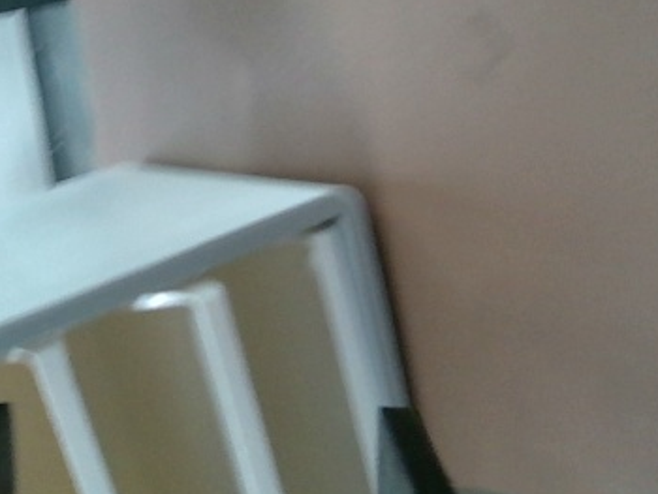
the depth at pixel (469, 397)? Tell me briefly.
Close to 33.9 centimetres.
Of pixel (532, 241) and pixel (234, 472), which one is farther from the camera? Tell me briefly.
Pixel (234, 472).
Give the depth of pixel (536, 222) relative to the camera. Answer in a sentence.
That's 26.8 centimetres.
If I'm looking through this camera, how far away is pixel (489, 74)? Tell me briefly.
Depth: 26.2 centimetres.
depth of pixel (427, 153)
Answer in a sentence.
I'd say 30.4 centimetres.
